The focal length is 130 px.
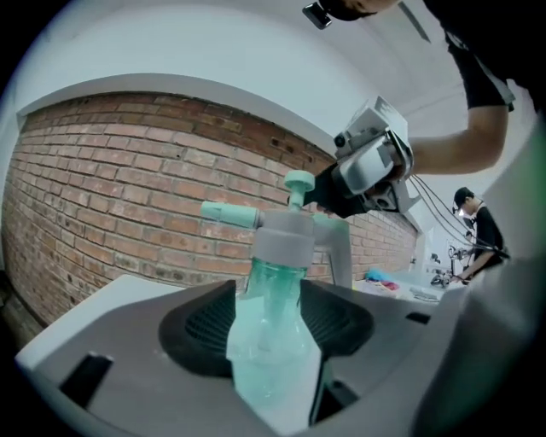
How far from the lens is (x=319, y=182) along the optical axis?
0.18m

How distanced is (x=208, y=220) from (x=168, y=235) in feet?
0.47

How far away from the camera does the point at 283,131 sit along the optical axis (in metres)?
0.53

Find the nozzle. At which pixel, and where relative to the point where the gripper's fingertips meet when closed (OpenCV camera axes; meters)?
(229, 212), offset (-0.054, -0.060, 0.024)

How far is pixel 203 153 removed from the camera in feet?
1.31

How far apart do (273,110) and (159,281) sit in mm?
723

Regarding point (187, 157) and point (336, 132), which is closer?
point (187, 157)

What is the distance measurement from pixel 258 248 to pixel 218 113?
0.58m

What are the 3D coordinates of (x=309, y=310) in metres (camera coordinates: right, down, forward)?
(0.028, 0.070, 0.085)

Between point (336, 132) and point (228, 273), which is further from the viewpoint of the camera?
point (336, 132)

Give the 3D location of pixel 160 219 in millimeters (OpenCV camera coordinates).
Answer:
(-360, 2, 341)

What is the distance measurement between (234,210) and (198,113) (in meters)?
0.54

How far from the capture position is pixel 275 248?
0.416 feet

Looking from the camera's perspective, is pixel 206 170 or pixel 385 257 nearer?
pixel 206 170

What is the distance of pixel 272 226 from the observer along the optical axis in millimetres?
133

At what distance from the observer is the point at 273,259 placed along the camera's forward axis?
0.13 m

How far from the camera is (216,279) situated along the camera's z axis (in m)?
0.41

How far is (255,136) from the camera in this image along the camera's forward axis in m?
0.48
